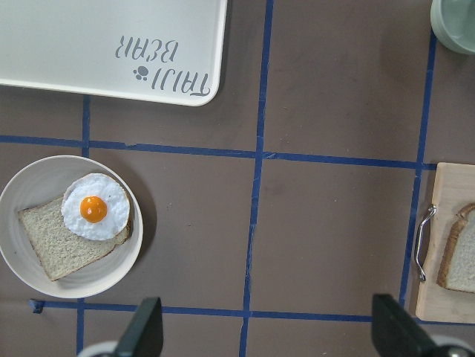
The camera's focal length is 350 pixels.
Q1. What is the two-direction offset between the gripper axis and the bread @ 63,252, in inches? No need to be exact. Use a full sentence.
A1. To center the bread @ 63,252 on the tool axis, the gripper moves 10 inches to the left and 3 inches down.

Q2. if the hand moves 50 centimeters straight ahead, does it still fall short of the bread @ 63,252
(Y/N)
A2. N.

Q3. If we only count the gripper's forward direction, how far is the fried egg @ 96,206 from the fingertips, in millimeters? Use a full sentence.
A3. The along-axis distance from the fingertips to the fried egg @ 96,206 works out to 288 millimeters.

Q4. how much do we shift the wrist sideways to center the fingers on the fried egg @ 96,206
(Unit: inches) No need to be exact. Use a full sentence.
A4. Relative to the jaws, the side-to-side position of the fried egg @ 96,206 is 8 inches to the left.

